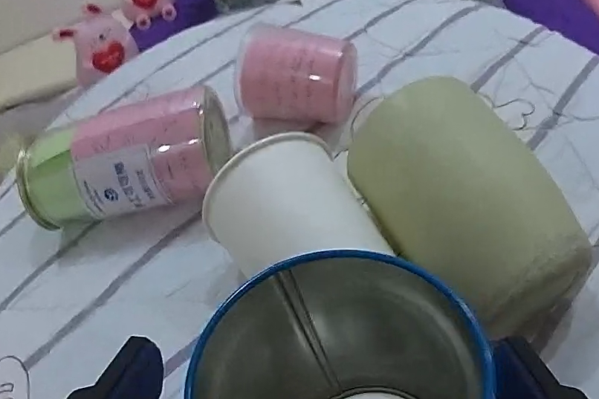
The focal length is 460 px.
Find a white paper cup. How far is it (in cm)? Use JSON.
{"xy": [282, 203], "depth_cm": 18.9}
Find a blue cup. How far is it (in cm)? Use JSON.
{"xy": [340, 397], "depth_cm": 13.9}
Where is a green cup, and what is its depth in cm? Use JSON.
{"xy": [461, 189], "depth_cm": 17.2}
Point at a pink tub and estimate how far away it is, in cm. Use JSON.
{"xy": [297, 81], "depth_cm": 27.6}
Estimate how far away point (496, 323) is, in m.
0.164
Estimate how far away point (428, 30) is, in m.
0.362
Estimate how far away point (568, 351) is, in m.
0.178
